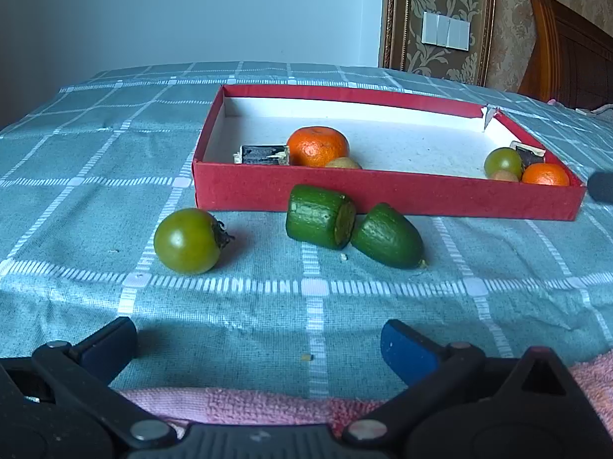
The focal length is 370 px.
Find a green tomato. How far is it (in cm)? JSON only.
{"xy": [188, 240], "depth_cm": 17.1}
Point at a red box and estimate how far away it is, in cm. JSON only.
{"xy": [420, 151], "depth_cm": 31.8}
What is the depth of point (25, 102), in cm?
75.5
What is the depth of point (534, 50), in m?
0.883
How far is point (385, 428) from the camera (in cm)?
6.1
